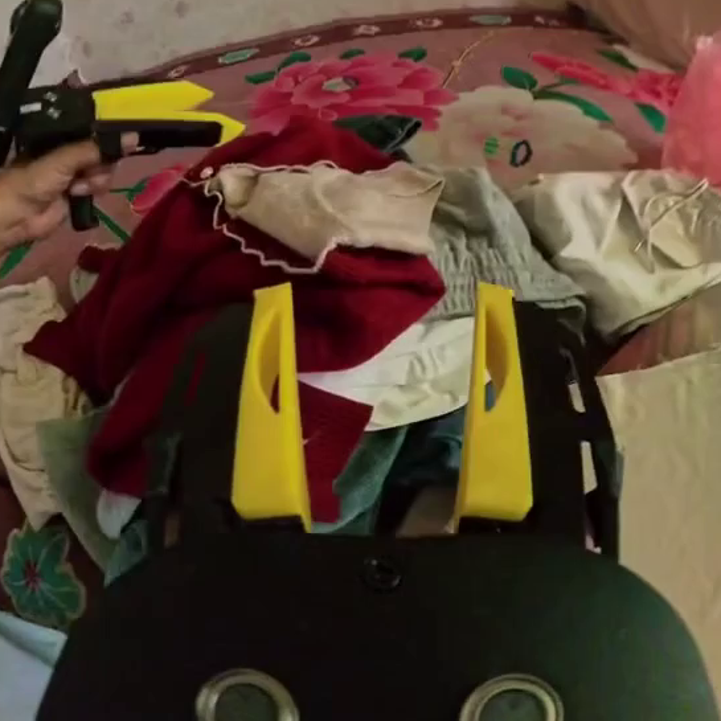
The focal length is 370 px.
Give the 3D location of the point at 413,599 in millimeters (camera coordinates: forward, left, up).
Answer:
(48, -7, -35)

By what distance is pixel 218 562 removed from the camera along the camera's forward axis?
0.052 meters

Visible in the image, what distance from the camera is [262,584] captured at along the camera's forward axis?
1.99 inches

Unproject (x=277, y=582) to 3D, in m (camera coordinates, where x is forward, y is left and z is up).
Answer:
(0.051, 0.013, -0.034)

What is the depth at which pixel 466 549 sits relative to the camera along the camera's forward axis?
0.053m

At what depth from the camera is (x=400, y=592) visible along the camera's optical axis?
0.049m

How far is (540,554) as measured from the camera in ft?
0.166

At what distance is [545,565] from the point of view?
0.049 m

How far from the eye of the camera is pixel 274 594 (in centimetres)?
4.9

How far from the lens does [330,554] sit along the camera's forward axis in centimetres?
5.3

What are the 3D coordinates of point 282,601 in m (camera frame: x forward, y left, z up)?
(0.049, 0.011, -0.036)

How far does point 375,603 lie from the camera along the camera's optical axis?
0.048m
